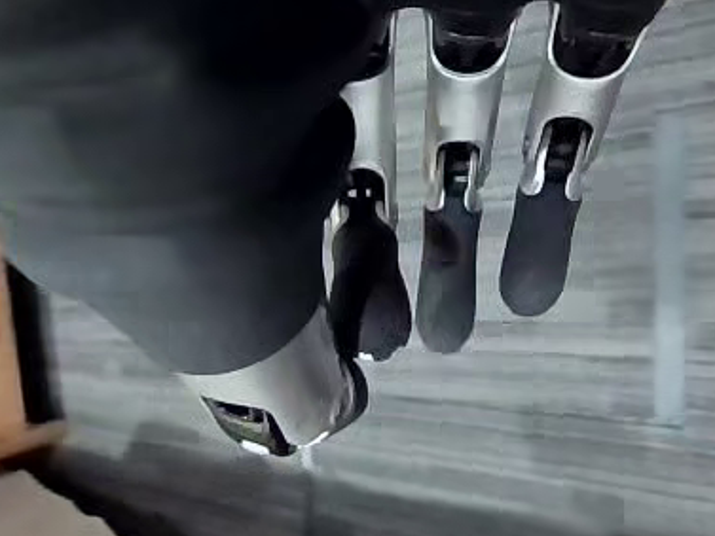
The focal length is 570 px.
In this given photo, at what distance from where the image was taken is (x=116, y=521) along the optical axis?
105.0 centimetres

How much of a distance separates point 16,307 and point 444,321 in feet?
4.106

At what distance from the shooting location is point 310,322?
91mm

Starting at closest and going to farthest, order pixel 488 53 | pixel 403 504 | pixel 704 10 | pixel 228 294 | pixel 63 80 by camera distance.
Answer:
1. pixel 63 80
2. pixel 228 294
3. pixel 488 53
4. pixel 704 10
5. pixel 403 504

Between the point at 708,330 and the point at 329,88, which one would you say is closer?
the point at 329,88

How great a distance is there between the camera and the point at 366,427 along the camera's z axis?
29.51 inches

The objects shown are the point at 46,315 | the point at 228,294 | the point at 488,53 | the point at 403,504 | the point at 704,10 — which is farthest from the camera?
the point at 46,315

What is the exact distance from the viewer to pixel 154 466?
978 millimetres

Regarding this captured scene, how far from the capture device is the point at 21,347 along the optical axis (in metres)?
1.191

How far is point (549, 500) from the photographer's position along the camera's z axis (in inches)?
24.75

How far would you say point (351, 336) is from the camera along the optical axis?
0.458 feet

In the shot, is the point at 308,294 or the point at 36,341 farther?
the point at 36,341

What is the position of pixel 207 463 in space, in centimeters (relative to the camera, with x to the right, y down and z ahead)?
(-24.3, 31.7, 90.6)

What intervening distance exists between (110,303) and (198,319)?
12 millimetres

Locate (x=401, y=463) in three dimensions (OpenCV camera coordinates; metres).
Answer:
(0.057, 0.255, 0.725)

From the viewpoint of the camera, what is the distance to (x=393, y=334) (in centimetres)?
14.6

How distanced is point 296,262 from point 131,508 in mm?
1118

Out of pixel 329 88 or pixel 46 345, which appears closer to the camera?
pixel 329 88

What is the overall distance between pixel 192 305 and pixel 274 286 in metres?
0.011

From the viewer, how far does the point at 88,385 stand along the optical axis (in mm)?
1068

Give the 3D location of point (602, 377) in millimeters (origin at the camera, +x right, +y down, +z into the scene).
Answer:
(258, 116, 591)

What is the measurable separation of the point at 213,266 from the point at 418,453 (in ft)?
2.267
